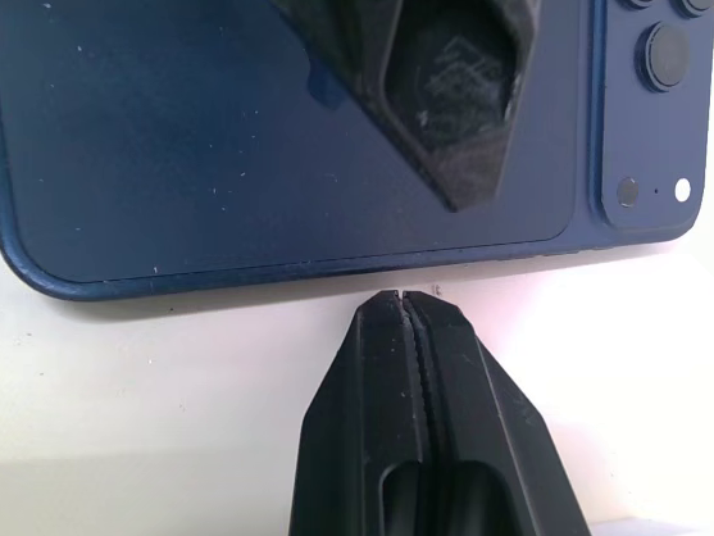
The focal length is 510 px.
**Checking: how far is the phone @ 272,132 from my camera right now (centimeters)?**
9.9 cm.

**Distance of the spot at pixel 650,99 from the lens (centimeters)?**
14.2 cm from the camera.

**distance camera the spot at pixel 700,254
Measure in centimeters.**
About 16.8 cm from the camera.

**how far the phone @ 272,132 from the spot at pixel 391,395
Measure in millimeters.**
Roughly 60 mm.

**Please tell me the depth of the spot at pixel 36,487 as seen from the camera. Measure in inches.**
About 3.7 in.

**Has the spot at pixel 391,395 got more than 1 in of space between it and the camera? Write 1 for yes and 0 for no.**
1

